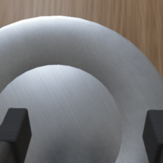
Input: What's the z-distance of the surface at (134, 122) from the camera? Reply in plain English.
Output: Along the camera's viewing axis, the surface at (134, 122) is 19.1 cm out.
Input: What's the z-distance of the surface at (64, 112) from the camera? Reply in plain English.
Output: Along the camera's viewing axis, the surface at (64, 112) is 19.5 cm out.
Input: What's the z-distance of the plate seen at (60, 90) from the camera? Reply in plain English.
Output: Along the camera's viewing axis, the plate seen at (60, 90) is 20.1 cm out.
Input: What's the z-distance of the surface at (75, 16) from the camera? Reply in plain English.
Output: Along the camera's viewing axis, the surface at (75, 16) is 22.6 cm out.
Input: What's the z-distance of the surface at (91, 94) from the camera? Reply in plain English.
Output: Along the camera's viewing axis, the surface at (91, 94) is 20.1 cm out.
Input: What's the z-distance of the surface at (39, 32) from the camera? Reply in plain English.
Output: Along the camera's viewing axis, the surface at (39, 32) is 20.5 cm out.
